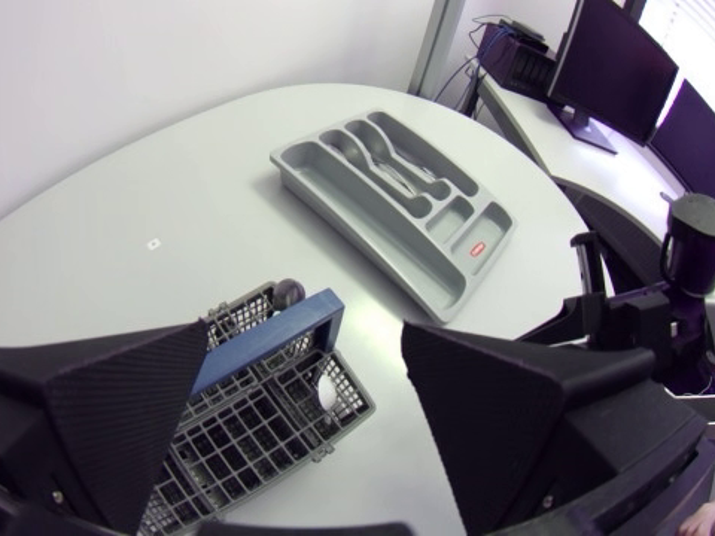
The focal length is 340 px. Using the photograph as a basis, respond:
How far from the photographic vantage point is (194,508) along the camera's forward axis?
180mm

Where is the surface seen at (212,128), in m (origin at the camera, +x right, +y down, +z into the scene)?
(-0.279, -0.274, 0.577)

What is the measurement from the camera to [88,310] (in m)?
0.338

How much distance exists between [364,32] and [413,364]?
0.983m

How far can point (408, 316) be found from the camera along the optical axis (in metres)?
0.453

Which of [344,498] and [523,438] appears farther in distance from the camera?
[344,498]

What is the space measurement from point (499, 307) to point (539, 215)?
0.295 metres

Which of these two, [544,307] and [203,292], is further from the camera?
[544,307]

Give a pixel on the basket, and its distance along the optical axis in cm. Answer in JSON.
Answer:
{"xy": [265, 425], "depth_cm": 22.9}

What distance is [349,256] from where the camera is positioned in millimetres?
484

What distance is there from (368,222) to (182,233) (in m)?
0.284

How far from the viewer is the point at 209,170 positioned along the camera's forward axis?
0.515 m

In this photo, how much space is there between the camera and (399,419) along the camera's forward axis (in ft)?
1.224

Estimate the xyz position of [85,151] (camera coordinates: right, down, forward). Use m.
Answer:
(-0.499, -0.214, 0.449)

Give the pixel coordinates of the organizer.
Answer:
(395,191)

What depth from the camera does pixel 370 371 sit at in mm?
398

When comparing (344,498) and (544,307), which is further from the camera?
(544,307)

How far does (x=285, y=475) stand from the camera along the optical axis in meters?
0.213

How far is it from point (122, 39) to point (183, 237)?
370mm
